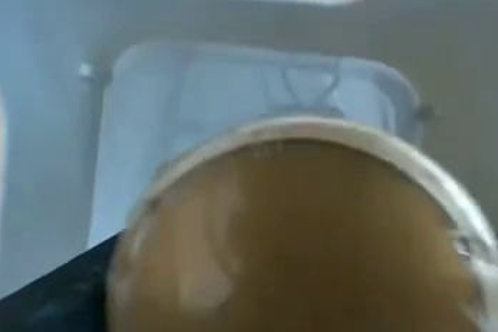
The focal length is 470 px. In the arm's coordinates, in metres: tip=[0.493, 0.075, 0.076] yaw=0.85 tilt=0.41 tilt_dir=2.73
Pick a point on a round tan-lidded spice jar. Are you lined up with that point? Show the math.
Round tan-lidded spice jar: at (310, 272)
Where the gripper would land: (296, 244)
Offset right in the picture ≈ 0.003 m
Offset up in the picture ≈ 0.001 m
Picture right, in the arm's axes = (cos(yaw), sin(yaw)) = (cos(0.85), sin(0.85)) = (0.660, 0.751)
Picture up, in the arm's axes = (-sin(yaw), cos(yaw)) = (-0.751, 0.660)
Move = offset right × picture right + offset up × picture up = 0.003 × (0.660, 0.751) + 0.001 × (-0.751, 0.660) = (0.001, 0.003) m
New position = tip + move = (0.493, 0.075) + (0.001, 0.003) = (0.494, 0.078) m
Distance to move = √(0.001² + 0.003²) = 0.003 m
Lined up (within 0.02 m)? 0.003 < 0.02, so yes
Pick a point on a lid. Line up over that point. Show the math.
Lid: at (151, 265)
Where the gripper would land: (296, 244)
Offset right in the picture ≈ -0.020 m
Offset up in the picture ≈ 0.002 m
Picture right, in the arm's axes = (cos(yaw), sin(yaw)) = (cos(0.85), sin(0.85)) = (0.660, 0.751)
Picture up, in the arm's axes = (-sin(yaw), cos(yaw)) = (-0.751, 0.660)
Move = offset right × picture right + offset up × picture up = -0.020 × (0.660, 0.751) + 0.002 × (-0.751, 0.660) = (-0.015, -0.014) m
New position = tip + move = (0.493, 0.075) + (-0.015, -0.014) = (0.478, 0.061) m
Distance to move = √((-0.015)² + (-0.014)²) = 0.021 m
Already lined up (within 0.02 m)? 0.021 ≥ 0.02, so no
